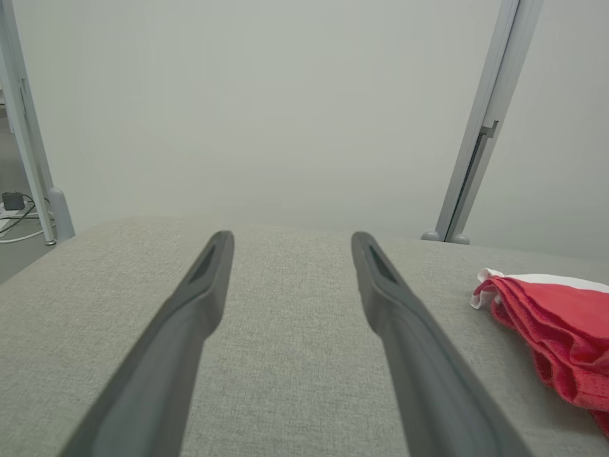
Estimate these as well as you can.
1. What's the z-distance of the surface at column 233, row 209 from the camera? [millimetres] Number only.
788
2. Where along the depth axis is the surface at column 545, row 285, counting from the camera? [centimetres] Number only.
27.9
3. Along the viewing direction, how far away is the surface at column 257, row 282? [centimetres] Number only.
32.7
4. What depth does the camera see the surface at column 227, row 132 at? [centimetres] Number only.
69.5
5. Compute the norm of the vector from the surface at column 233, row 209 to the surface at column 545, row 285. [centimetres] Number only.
65.5
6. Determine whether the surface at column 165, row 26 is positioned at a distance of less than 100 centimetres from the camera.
yes
